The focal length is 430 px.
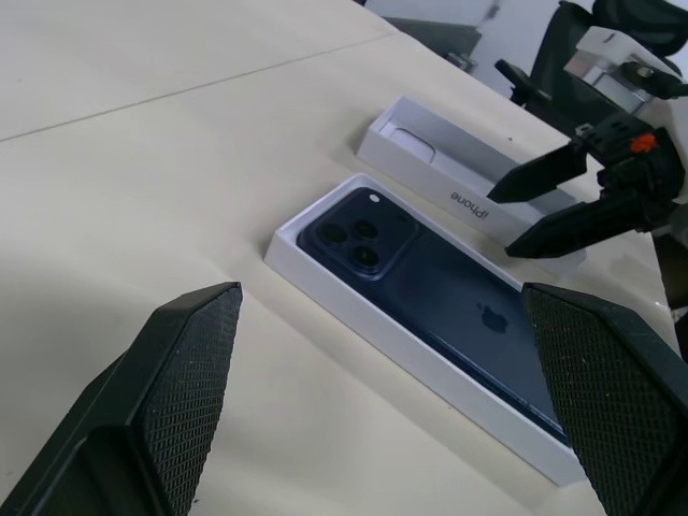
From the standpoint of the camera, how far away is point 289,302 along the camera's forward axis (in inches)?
7.66

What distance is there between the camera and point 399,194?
0.998 feet

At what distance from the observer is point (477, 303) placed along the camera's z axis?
219 mm

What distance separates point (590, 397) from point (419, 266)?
14.9 cm

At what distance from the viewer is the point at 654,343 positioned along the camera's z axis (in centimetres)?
6.7

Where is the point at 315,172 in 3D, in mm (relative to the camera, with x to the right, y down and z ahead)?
(-19, -57, 279)

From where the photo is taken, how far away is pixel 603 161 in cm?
24.3

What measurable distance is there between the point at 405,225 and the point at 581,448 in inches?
6.87

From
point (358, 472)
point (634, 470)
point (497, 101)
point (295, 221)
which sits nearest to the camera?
point (634, 470)

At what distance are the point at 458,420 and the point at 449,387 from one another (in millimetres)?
15

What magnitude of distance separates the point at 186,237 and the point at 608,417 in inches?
6.95

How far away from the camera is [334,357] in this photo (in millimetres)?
184

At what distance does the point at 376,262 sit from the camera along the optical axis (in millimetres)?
209

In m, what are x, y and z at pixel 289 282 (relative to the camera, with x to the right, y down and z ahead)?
(-0.026, 0.010, 0.202)

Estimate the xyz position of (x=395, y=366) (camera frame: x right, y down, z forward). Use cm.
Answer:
(2.3, 4.8, 19.4)

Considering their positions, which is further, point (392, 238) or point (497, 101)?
point (497, 101)

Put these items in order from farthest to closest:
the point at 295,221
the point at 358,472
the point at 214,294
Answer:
1. the point at 295,221
2. the point at 358,472
3. the point at 214,294

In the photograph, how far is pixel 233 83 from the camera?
31.5 centimetres

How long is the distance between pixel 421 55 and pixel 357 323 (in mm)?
509

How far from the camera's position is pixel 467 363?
186 millimetres

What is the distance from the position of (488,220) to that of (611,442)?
0.254 meters

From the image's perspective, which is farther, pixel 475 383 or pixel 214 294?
pixel 475 383

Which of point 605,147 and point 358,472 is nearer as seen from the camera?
point 358,472
